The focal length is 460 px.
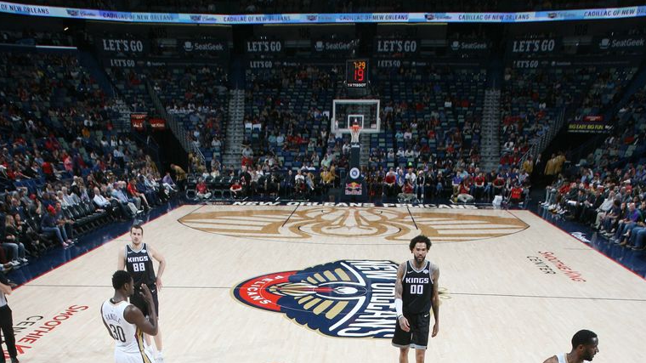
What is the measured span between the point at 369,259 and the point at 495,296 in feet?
9.57

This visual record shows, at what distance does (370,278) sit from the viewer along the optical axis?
8767 millimetres

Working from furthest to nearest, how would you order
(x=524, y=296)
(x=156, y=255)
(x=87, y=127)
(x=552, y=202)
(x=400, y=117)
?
(x=400, y=117) > (x=87, y=127) > (x=552, y=202) > (x=524, y=296) > (x=156, y=255)

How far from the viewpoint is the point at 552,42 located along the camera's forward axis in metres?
24.2

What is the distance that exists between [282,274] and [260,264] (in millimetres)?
824

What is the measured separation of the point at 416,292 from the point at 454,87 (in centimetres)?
2396

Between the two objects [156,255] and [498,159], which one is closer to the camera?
[156,255]

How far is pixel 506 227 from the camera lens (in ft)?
44.5

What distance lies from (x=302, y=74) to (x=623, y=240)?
20540 millimetres

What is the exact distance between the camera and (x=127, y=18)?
77.5 ft

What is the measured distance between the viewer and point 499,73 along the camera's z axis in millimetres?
26247

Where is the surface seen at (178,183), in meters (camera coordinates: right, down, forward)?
(-6.36, 0.07, 19.98)

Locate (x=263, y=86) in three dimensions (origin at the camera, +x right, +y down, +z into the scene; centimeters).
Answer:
(-355, -572, 2740)

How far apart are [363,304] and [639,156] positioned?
1657 centimetres

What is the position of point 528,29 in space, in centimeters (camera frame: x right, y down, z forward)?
(1260, -934, 2802)

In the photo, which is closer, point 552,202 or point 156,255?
point 156,255

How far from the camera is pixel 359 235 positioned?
12.3 meters

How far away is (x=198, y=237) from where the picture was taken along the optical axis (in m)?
12.1

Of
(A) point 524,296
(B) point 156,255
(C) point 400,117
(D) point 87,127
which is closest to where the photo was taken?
(B) point 156,255

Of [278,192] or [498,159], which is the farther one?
[498,159]

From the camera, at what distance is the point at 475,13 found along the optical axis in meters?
23.6

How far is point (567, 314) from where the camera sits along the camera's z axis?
7274 mm

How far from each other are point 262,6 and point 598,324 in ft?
82.9
